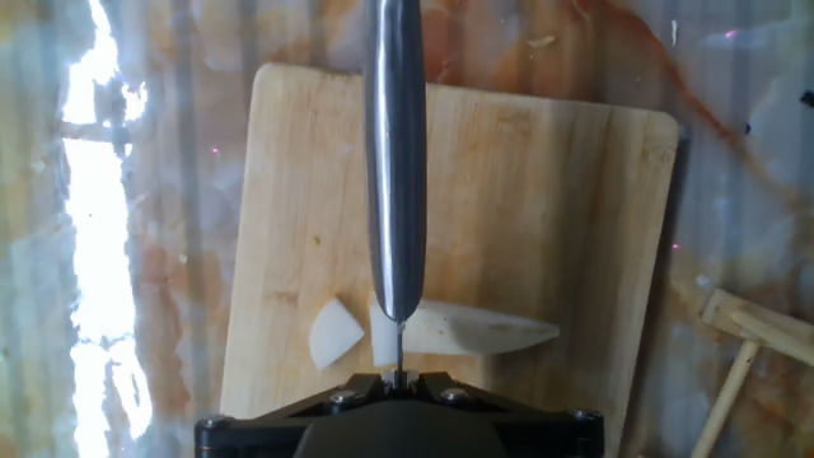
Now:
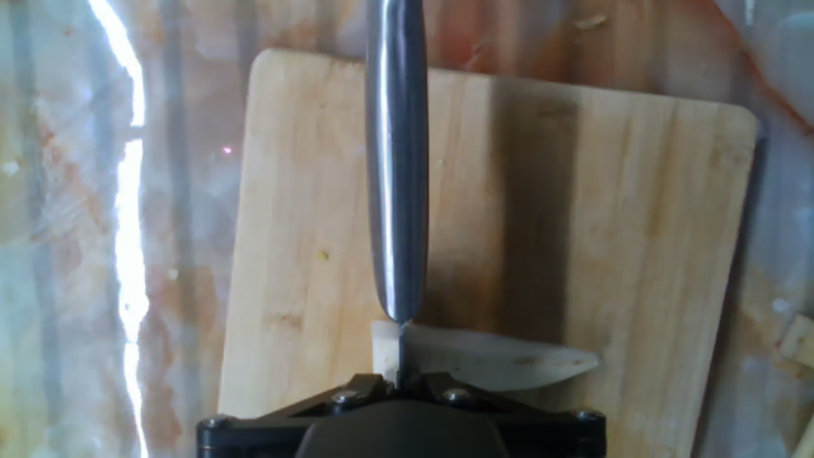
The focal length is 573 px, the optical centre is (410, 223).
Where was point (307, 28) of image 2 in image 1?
[301, 45]
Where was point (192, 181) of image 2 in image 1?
[200, 177]
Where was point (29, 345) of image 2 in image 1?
[53, 323]
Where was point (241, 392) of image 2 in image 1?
[243, 361]
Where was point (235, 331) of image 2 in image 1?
[239, 307]
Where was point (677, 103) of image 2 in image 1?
[612, 110]
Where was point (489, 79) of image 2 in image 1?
[456, 90]
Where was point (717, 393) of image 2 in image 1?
[651, 356]
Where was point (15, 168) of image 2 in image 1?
[42, 166]
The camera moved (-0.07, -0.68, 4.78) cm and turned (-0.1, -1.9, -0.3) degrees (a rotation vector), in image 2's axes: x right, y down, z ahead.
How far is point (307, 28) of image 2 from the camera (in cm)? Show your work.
Same point in image 1: (301, 45)
Lens distortion: small
Without the rotation = (301, 45) rotated by (0.1, 1.9, 0.3) degrees = (321, 44)
Shift in y = 44 - 28 = 16 px
Pixels from centre = 44 - 223 = -179 px
Depth = (focal length * move down - pixels from centre * move ahead) / shift = (573 * (-0.68) - (-179) * 4.78) / 16 = (-389.64 - (-855.62)) / 16 = 465.98 / 16 = 29.1 cm
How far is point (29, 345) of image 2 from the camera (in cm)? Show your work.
Same point in image 1: (53, 323)
Lens distortion: small
Without the rotation = (53, 323) rotated by (0.1, 1.9, 0.3) degrees = (78, 318)
Shift in x = 78 - 29 = 49 px
Pixels from centre = 78 - 410 = -332 px
Depth = (focal length * move right - pixels from centre * move ahead) / shift = (573 * (-0.07) - (-332) * 4.78) / 49 = (-40.11 - (-1586.96)) / 49 = 1546.85 / 49 = 31.6 cm
